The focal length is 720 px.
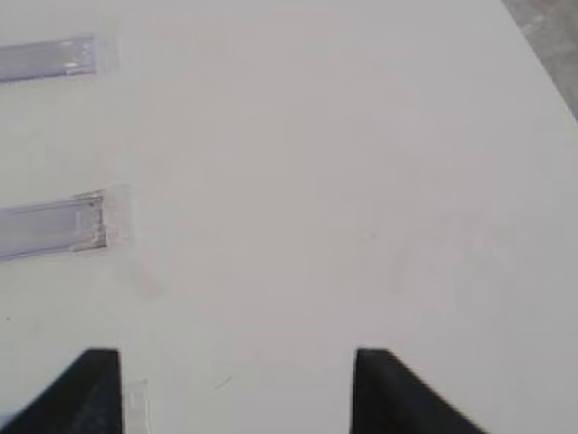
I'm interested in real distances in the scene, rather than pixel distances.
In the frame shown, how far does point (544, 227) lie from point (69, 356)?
0.867 ft

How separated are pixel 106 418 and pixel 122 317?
268 mm

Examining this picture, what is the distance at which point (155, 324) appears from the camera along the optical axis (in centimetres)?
36.2

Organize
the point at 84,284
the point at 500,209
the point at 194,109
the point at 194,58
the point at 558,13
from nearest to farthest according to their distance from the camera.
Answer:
1. the point at 84,284
2. the point at 500,209
3. the point at 194,109
4. the point at 194,58
5. the point at 558,13

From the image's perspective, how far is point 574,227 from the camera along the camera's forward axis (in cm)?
40.9

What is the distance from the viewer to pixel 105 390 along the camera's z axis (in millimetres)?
101

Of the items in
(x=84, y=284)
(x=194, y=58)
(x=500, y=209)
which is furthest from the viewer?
(x=194, y=58)

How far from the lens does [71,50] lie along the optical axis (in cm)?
49.7

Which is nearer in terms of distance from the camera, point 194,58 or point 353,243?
point 353,243

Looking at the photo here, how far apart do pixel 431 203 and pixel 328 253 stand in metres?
0.070

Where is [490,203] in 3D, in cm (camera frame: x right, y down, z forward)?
(11.4, -0.7, 41.9)

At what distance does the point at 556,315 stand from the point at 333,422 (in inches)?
5.10

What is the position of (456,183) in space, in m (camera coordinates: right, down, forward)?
(0.097, -0.019, 0.428)

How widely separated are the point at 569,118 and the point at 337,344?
0.721 feet

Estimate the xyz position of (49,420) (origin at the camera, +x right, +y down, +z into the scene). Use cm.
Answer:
(-3.0, 2.6, 8.8)

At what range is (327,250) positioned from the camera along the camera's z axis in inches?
15.53

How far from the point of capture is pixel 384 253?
394 mm

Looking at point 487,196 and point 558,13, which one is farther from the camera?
point 558,13

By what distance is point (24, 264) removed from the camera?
0.383 meters

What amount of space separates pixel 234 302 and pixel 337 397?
0.240 feet

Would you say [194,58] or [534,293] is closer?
[534,293]

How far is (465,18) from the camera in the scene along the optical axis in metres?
0.528

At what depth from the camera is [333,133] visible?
0.451 m
